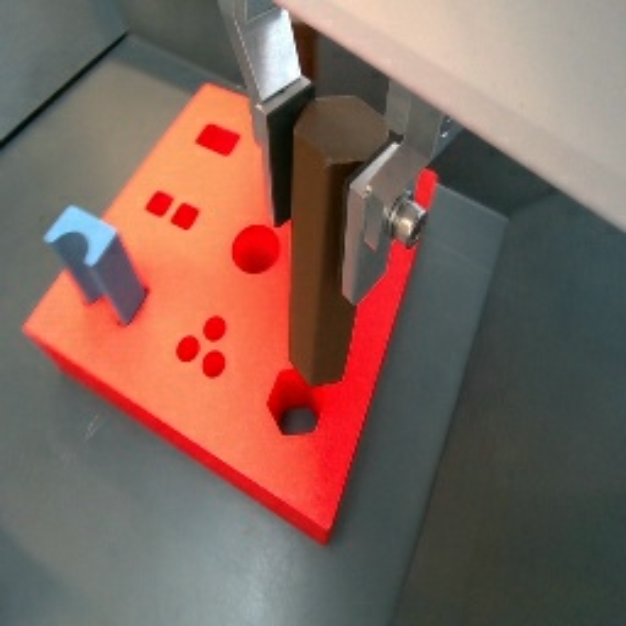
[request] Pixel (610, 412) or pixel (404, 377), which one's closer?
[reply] Pixel (610, 412)
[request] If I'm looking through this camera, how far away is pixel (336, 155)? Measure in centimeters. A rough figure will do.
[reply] ~12 cm
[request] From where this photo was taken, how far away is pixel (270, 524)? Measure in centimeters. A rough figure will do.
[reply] ~25 cm
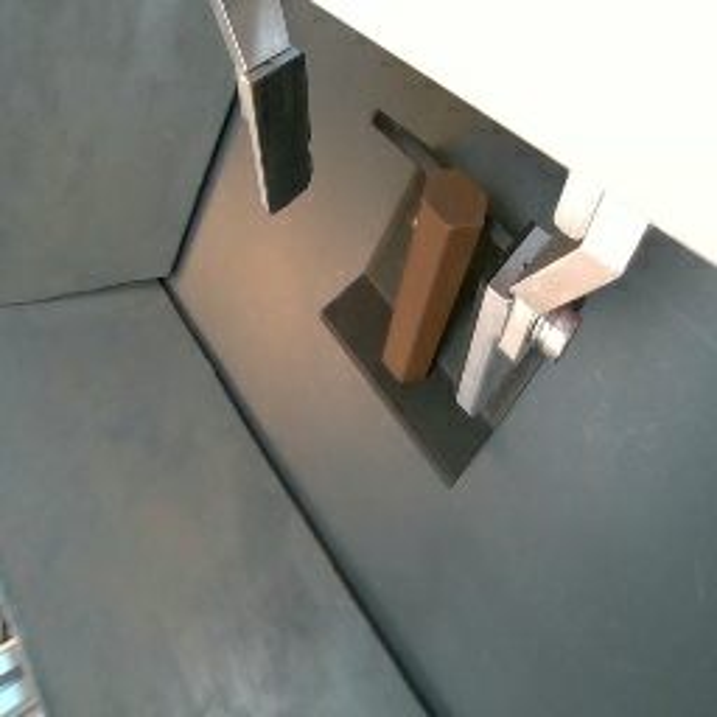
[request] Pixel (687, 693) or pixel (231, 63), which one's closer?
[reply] Pixel (687, 693)
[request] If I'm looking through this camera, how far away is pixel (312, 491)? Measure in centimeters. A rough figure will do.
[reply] ~36 cm
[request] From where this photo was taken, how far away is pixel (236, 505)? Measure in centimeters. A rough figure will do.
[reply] ~35 cm
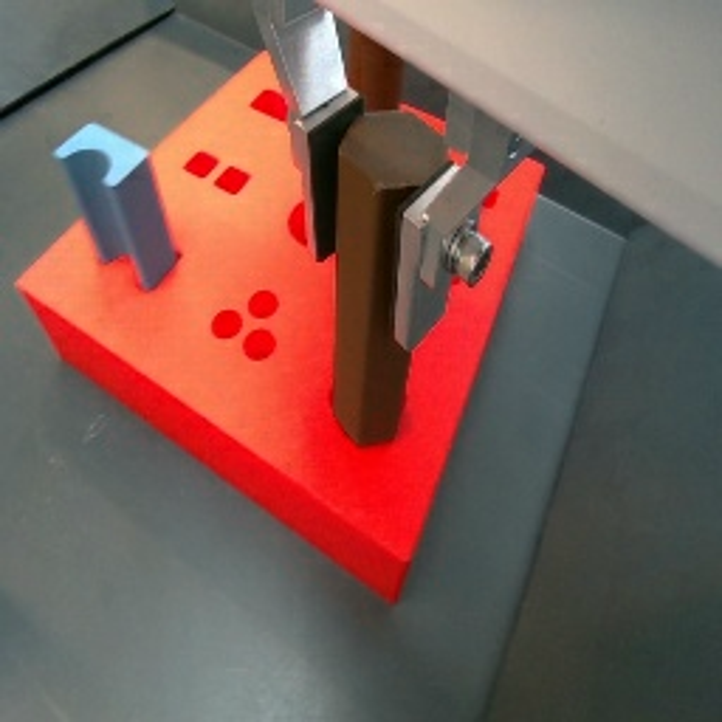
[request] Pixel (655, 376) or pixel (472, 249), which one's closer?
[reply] Pixel (472, 249)
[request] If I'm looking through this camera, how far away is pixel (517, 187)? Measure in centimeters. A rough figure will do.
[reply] ~28 cm
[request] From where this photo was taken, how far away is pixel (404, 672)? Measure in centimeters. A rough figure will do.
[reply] ~20 cm
